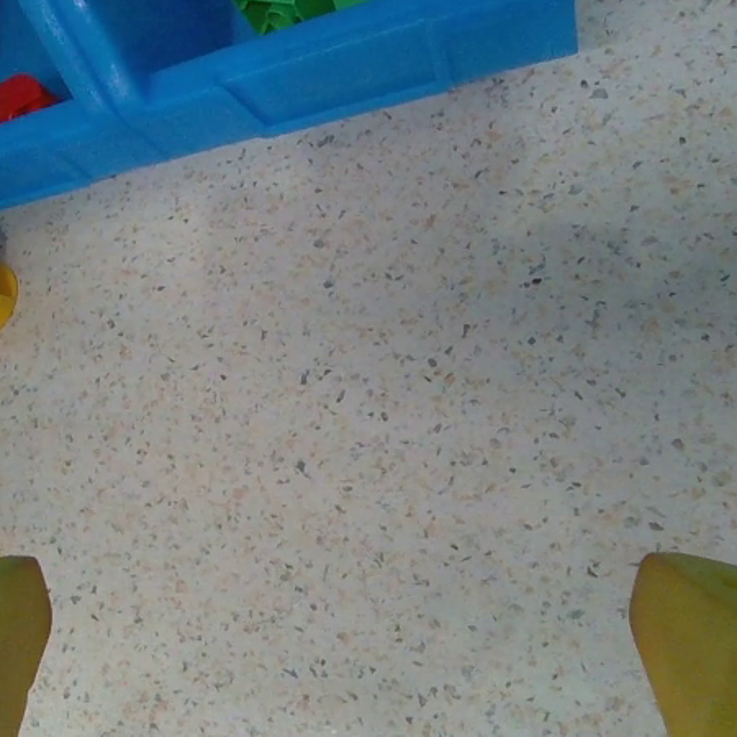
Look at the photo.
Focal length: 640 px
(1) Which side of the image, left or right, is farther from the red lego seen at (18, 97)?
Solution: right
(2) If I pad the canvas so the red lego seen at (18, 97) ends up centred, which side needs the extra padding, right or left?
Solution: left
